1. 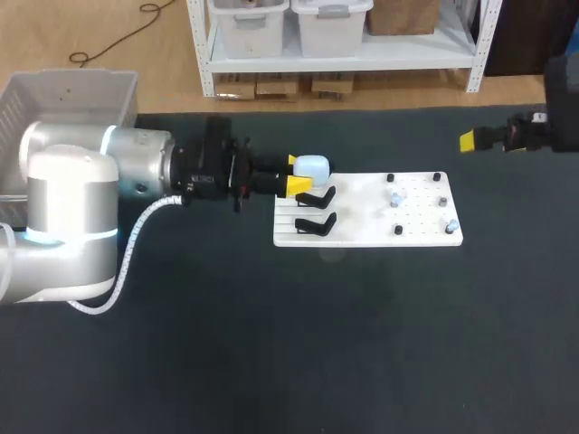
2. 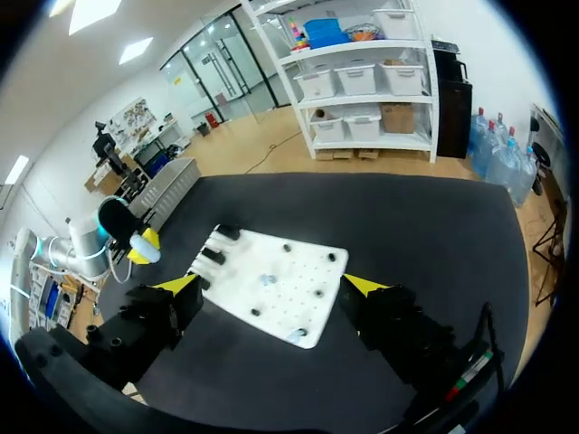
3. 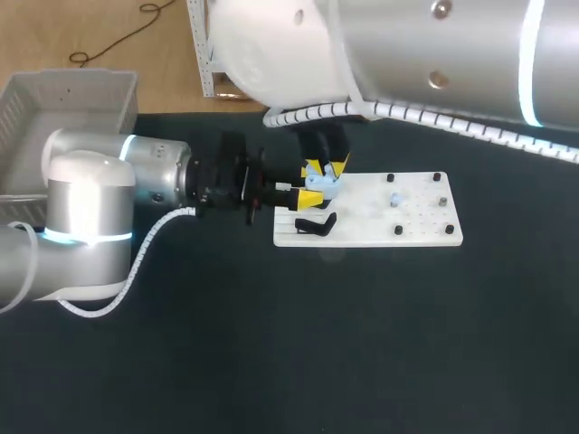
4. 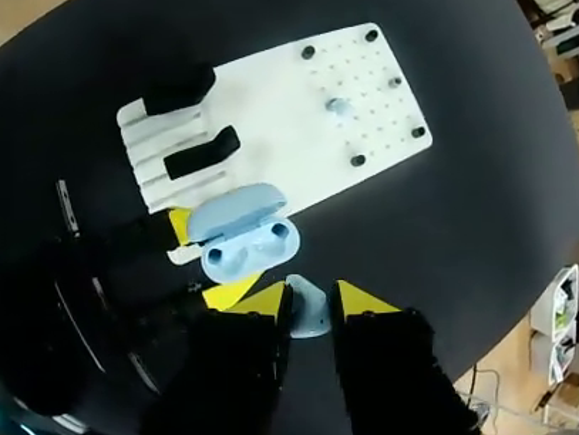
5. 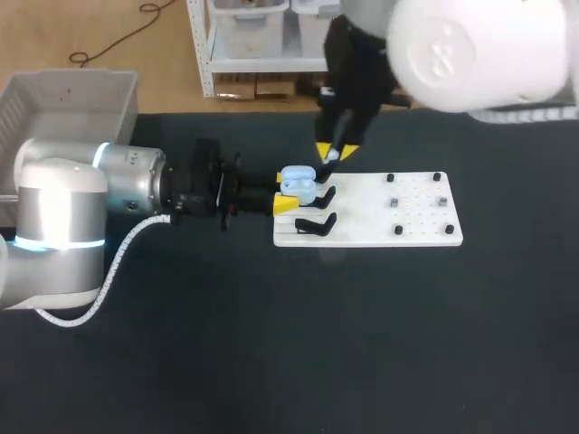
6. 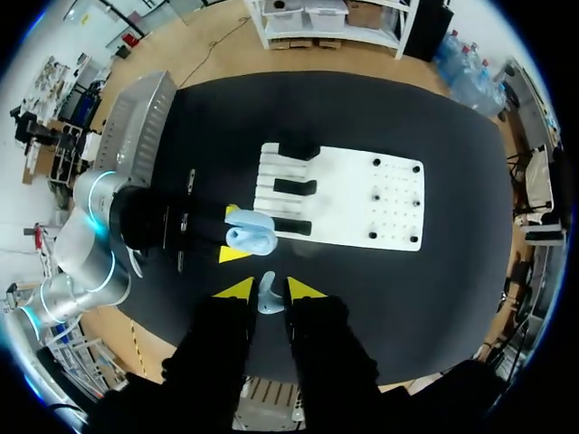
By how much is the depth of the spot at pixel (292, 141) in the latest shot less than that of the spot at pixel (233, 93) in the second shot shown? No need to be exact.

3.1 m

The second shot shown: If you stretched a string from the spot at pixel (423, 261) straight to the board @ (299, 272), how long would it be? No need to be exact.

approximately 0.2 m

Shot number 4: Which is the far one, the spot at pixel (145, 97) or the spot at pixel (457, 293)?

the spot at pixel (457, 293)

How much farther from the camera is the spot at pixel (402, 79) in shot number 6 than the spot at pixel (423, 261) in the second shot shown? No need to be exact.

0.7 m

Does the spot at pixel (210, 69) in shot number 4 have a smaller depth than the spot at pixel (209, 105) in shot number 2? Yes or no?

yes

